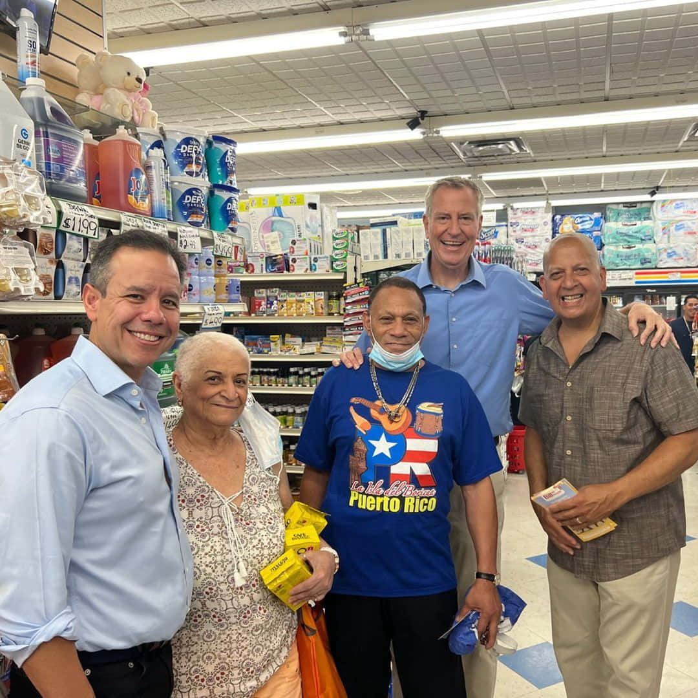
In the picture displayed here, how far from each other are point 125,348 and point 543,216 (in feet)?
27.3

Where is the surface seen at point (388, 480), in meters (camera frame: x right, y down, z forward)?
(0.13, 0.42, 2.02)

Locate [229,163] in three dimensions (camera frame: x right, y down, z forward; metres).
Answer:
(-0.54, -0.84, 2.83)

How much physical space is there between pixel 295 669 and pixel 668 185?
1493 cm

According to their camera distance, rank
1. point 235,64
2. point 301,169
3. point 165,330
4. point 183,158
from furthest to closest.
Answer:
point 301,169
point 235,64
point 183,158
point 165,330

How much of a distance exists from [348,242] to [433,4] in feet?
7.47

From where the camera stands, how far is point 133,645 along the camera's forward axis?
1358 mm

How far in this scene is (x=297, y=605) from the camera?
6.09 feet

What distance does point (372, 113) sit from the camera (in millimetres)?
9391

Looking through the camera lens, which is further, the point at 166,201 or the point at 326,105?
the point at 326,105

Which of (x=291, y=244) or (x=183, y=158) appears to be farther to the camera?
(x=291, y=244)

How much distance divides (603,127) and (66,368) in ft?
34.1

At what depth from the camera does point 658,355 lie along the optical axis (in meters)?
2.19

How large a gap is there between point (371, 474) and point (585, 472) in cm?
82

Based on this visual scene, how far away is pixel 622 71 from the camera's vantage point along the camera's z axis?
7723mm

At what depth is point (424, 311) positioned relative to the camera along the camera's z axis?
223 cm

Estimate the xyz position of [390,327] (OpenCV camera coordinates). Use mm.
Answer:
(140, -71, 2127)

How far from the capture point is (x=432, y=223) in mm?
2594

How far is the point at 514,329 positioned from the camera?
262 cm

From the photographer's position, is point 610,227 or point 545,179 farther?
point 545,179

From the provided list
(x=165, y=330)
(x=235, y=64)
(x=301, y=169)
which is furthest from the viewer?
(x=301, y=169)

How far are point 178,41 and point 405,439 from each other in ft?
18.7

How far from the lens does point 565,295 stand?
2303 mm
